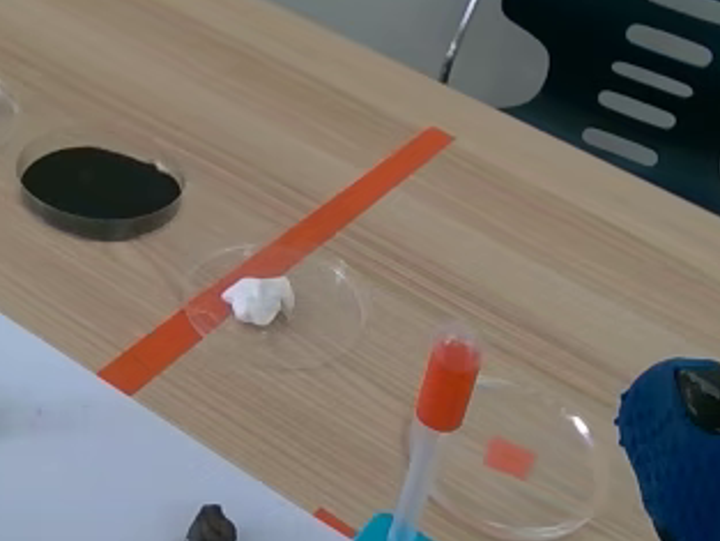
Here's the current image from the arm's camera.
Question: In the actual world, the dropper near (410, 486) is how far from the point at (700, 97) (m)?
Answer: I get 1.090 m.

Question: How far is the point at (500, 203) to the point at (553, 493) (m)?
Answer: It's about 0.226 m.

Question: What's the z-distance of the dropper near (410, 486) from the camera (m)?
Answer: That's 0.242 m.

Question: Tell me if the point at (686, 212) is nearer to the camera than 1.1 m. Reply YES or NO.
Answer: YES

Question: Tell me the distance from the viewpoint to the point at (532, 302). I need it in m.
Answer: That's 0.501 m.

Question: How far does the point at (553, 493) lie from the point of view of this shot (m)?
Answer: The depth is 0.394 m.

